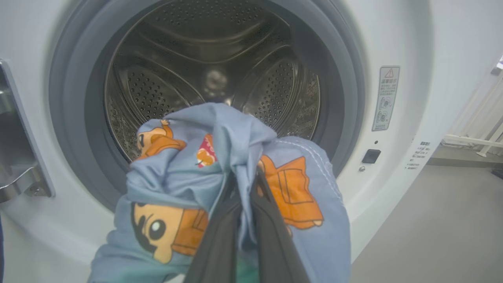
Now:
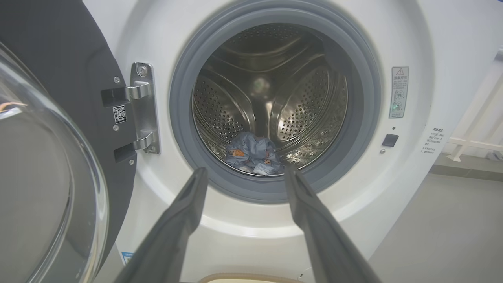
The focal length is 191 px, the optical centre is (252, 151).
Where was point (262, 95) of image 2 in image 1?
[218, 92]
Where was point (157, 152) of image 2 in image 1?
[48, 194]
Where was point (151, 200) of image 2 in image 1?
[55, 260]
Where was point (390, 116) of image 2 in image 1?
[373, 128]
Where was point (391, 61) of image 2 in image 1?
[381, 58]
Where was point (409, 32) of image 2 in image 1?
[406, 20]
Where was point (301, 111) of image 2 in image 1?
[265, 109]
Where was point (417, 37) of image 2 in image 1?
[416, 27]
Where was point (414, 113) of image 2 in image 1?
[400, 124]
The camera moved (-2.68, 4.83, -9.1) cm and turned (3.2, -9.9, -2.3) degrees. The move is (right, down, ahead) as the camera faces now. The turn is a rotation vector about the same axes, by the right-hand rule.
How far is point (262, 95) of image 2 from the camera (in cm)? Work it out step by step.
Match in image 1: (218, 92)
Lens distortion: small
With the camera's turn undone = (218, 92) rotated by (-3.2, 9.9, 2.3) degrees = (254, 104)
Parallax in y = 104 - 95 = 9 px, too small to triangulate
Depth by eye ≈ 62.6 cm
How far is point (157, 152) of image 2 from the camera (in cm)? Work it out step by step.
Match in image 1: (48, 194)
Lens distortion: too large to triangulate
Depth by eye ≈ 31.8 cm
